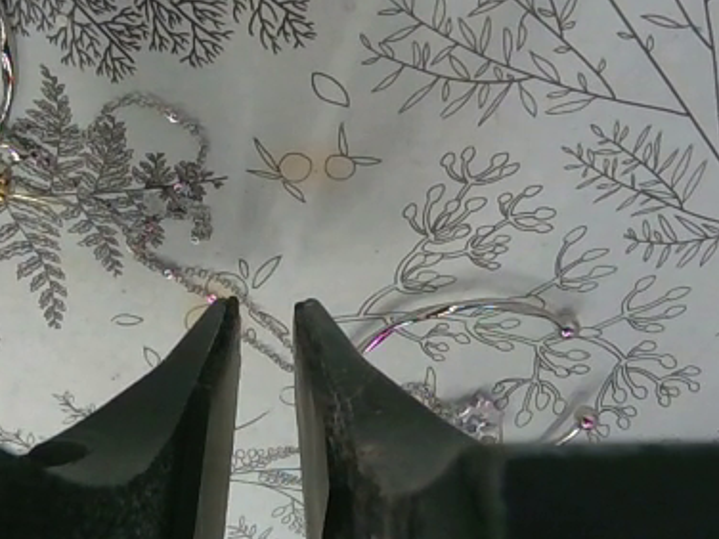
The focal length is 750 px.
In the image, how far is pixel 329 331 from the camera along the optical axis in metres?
0.126

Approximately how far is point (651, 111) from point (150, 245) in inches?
4.15

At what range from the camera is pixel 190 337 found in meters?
0.120

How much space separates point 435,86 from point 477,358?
72 millimetres

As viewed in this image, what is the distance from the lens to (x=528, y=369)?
19.2cm

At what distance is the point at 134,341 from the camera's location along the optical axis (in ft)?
0.556

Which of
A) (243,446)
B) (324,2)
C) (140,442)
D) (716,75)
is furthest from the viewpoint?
(243,446)

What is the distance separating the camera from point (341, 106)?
0.470 feet

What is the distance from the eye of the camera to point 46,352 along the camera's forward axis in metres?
0.168

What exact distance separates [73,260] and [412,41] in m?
0.083

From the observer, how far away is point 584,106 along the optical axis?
0.496 feet

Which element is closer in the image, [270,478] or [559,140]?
[559,140]

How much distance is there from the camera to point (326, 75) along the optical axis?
0.457 feet

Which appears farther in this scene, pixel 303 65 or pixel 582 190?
pixel 582 190

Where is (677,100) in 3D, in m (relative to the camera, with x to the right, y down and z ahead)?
(0.062, -0.034, 0.154)

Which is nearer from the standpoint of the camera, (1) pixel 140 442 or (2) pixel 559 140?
(1) pixel 140 442

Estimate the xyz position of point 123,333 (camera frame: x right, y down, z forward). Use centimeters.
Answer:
(-5.4, 1.5, 16.8)

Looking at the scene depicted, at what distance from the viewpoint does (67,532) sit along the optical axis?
4.0cm

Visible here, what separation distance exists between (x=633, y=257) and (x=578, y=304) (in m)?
0.016

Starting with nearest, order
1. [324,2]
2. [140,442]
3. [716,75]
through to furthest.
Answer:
[140,442], [324,2], [716,75]

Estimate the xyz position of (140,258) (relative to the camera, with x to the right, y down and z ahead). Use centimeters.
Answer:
(-4.7, -0.2, 15.7)

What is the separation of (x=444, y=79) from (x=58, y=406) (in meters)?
0.119
